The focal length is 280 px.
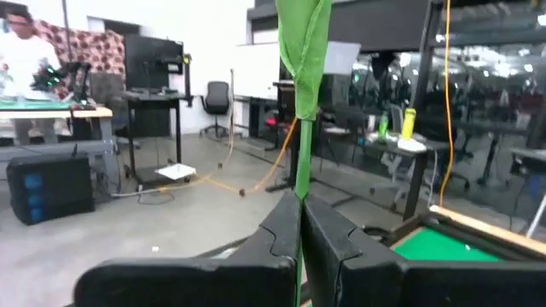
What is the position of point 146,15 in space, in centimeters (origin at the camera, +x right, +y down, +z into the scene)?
(-195.9, -212.9, 414.4)

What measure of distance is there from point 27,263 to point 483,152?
13.121ft

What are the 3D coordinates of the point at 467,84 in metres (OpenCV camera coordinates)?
(2.073, -0.770, 2.945)

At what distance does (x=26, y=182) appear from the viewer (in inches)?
76.28

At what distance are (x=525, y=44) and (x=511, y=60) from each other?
0.518ft

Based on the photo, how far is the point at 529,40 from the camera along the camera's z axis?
99.08 inches

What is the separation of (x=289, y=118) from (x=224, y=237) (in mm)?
1137

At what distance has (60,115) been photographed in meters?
2.106

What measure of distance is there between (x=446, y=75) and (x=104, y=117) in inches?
135.33

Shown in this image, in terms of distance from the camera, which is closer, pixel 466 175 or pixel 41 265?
pixel 41 265

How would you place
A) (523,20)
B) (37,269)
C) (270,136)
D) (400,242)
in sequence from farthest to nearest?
1. (270,136)
2. (523,20)
3. (37,269)
4. (400,242)

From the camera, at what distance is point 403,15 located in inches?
117.14

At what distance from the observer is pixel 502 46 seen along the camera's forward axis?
270.5 cm

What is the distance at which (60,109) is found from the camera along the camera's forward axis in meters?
2.142

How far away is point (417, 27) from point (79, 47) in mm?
4118

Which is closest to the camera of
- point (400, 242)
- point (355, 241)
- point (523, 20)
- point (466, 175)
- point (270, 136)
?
point (355, 241)

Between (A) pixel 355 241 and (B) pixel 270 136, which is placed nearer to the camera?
(A) pixel 355 241

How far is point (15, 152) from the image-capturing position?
201.3 centimetres

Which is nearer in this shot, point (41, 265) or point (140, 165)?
point (41, 265)

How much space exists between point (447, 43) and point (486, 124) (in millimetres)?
958

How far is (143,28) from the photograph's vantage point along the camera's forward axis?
4167 mm

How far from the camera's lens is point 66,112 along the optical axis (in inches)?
84.20

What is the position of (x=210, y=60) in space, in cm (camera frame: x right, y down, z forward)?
(-114.6, -168.7, 483.2)
